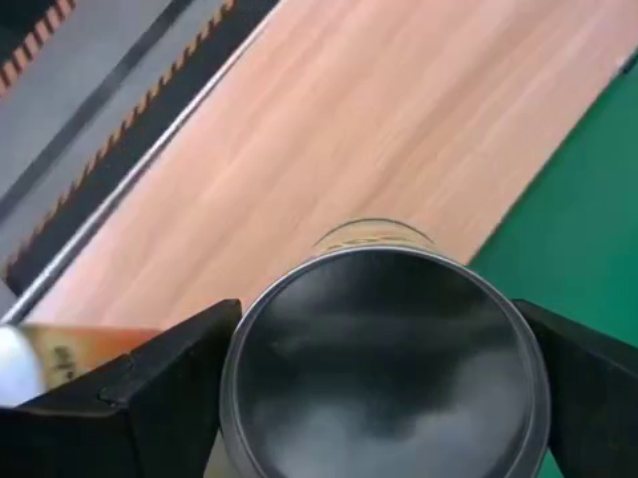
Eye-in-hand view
Estimate depth: the surface at [448, 298]. I need it in m.
about 0.089 m
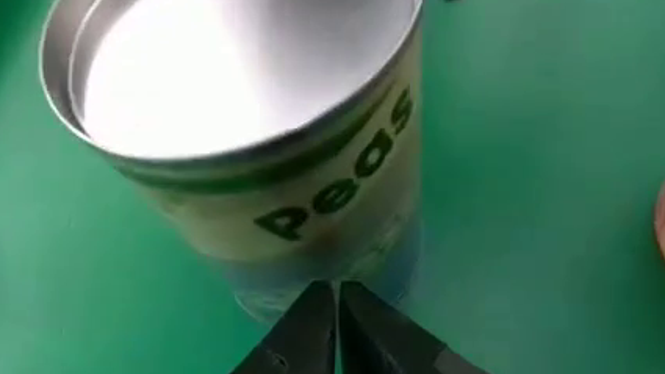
Estimate depth: the surface at [573, 158]. I need it in m.
about 0.182 m
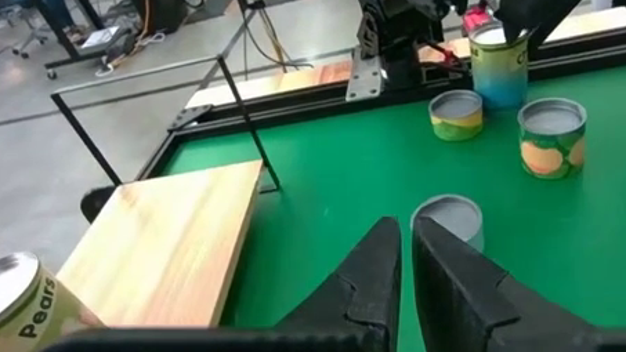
Estimate depth: the surface at [64, 66]. I need it in m.
about 4.570 m
